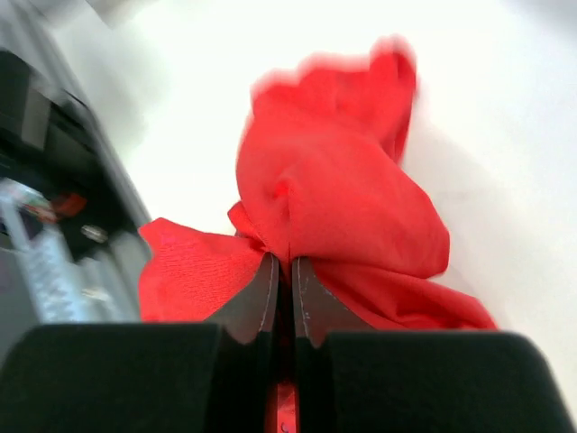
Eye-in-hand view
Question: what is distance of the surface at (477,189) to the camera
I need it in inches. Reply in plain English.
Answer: About 12.1 inches.

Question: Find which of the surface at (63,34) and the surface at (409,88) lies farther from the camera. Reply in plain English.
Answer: The surface at (63,34) is farther.

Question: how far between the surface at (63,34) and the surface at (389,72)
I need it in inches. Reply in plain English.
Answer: It's about 18.2 inches.

